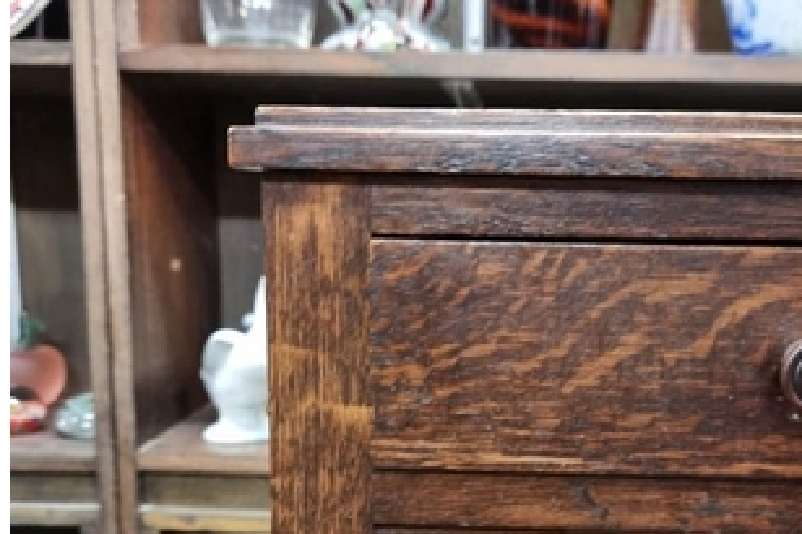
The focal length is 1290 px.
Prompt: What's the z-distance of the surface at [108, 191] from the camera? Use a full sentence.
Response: The distance between the lens and the surface at [108, 191] is 1.10 meters.

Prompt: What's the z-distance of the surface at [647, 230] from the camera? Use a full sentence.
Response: The distance between the lens and the surface at [647, 230] is 0.72 meters.

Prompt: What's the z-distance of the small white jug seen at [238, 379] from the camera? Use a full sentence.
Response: The distance between the lens and the small white jug seen at [238, 379] is 1.16 meters.

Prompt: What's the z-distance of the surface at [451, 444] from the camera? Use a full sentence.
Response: The distance between the lens and the surface at [451, 444] is 0.74 meters.

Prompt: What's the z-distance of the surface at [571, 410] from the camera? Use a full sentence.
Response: The distance between the lens and the surface at [571, 410] is 0.73 meters.

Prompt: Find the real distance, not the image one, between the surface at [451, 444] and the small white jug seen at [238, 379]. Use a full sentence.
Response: As the crow flies, the surface at [451, 444] to the small white jug seen at [238, 379] is 0.47 meters.

